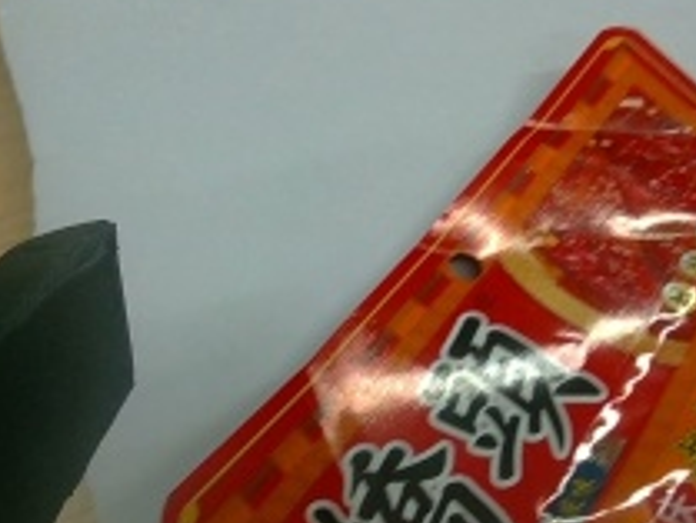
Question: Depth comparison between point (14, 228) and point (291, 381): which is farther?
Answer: point (14, 228)

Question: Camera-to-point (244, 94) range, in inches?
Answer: 7.9 inches from the camera.

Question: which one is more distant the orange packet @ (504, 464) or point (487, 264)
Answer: point (487, 264)

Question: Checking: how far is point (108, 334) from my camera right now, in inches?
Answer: The depth is 3.5 inches.

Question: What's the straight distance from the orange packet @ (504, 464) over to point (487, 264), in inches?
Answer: Roughly 1.9 inches in a straight line.

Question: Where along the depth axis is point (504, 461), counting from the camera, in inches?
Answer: Roughly 5.3 inches from the viewpoint.

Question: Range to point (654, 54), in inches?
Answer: 7.9 inches from the camera.

